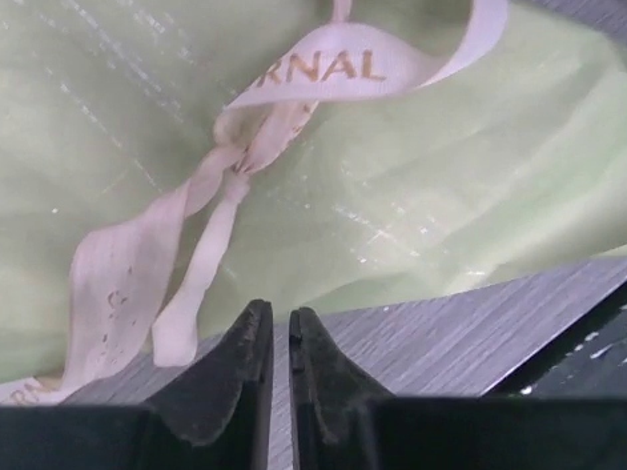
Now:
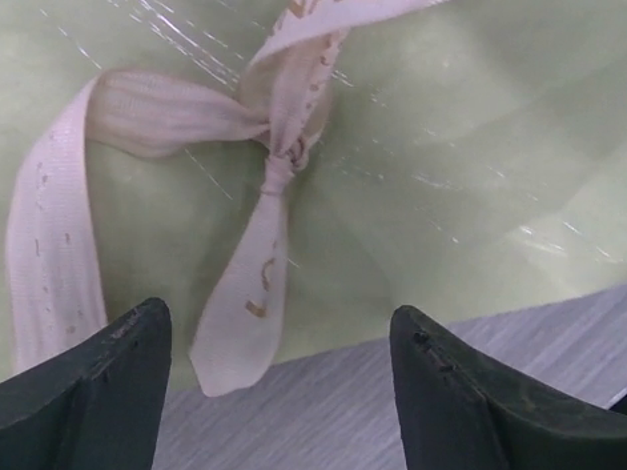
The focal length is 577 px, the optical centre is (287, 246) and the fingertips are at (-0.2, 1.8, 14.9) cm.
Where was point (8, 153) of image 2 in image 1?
out of view
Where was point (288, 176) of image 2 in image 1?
[240, 199]
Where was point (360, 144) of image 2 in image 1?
[291, 179]
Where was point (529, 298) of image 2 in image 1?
[408, 297]
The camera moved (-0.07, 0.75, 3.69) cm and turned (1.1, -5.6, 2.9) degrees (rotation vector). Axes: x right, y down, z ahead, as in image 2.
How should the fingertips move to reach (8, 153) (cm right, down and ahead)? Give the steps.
In image 1: out of view, so can't triangulate
Estimated depth ≈ 14.4 cm
Right of the camera = (x − centre x) × depth ÷ focal length = (8 − 287) × 14.4 ÷ 577 = -7.0 cm
Down from the camera = (y − centre y) × depth ÷ focal length = (153 − 246) × 14.4 ÷ 577 = -2.3 cm
Offset = (right, down, depth) − fingertips = (-7.0, -2.3, 14.4) − (-0.2, 1.8, 14.9) = (-6.8, -4.1, -0.5) cm
Between the fingers? no
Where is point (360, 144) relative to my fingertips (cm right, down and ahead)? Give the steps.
In image 1: (291, 179)
Lens distortion: small
With the camera's turn undone = (291, 179) rotated by (-1.1, 5.6, -2.9) degrees = (344, 188)
Shift in y = 188 − 144 = 44 px
Pixels from centre = 188 − 246 = -58 px
Depth = (focal length × move down − pixels from centre × move ahead) ÷ shift = (577 × 0.75 − (-58) × 3.69) ÷ 44 = (432.75 − (-214.02)) ÷ 44 = 646.77 ÷ 44 = 14.7 cm
Right of the camera = (x − centre x) × depth ÷ focal length = (360 − 287) × 14.7 ÷ 577 = 1.9 cm
Down from the camera = (y − centre y) × depth ÷ focal length = (144 − 246) × 14.7 ÷ 577 = -2.6 cm
Offset = (right, down, depth) − fingertips = (1.9, -2.6, 14.7) − (-0.2, 1.8, 14.9) = (2.1, -4.4, -0.2) cm
Between the fingers? no
